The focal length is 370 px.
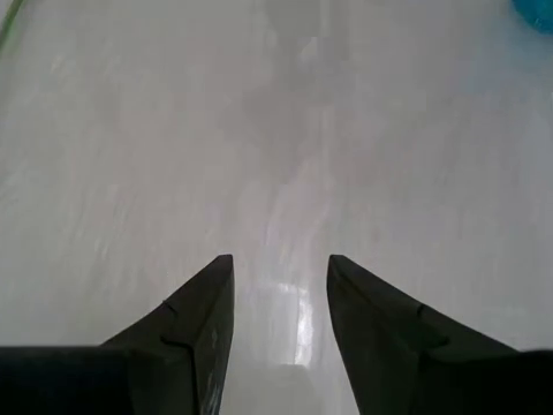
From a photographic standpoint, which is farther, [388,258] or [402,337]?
[388,258]

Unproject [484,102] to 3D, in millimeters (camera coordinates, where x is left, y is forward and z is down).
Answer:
(-147, 275, -75)

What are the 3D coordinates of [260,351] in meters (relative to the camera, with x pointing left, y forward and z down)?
(0.008, 0.177, 0.069)

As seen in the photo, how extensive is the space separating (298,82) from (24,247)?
187 millimetres

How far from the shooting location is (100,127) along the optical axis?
0.671 ft

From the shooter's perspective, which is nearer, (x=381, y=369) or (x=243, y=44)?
(x=381, y=369)

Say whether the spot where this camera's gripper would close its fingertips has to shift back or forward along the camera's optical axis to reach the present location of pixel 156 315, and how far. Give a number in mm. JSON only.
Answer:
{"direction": "back", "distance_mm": 43}

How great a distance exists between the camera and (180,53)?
23.7cm

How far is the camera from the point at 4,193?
0.578 ft

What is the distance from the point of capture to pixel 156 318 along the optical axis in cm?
6.5

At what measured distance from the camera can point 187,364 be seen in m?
0.053

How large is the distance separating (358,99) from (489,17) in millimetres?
153

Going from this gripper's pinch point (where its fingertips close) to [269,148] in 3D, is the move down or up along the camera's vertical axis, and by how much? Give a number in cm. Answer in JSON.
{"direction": "up", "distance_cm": 5.5}

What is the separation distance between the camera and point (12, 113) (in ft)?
0.638

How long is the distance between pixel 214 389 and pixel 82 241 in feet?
0.434

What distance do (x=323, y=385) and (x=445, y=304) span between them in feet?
0.272

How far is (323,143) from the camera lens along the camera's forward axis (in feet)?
0.764

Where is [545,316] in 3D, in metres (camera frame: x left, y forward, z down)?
(-0.152, 0.221, 0.062)

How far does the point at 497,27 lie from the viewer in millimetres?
309

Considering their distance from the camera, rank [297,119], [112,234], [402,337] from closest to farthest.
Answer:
[402,337]
[112,234]
[297,119]

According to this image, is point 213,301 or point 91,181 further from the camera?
point 91,181

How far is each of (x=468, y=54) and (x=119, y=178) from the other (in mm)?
268

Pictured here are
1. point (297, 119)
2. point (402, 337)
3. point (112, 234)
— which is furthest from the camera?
point (297, 119)

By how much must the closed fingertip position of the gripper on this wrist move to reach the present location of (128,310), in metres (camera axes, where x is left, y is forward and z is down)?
(0.071, 0.060, 0.029)

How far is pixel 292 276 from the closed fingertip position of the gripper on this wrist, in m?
0.088

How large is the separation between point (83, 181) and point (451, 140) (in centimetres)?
23.0

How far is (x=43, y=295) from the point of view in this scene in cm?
16.2
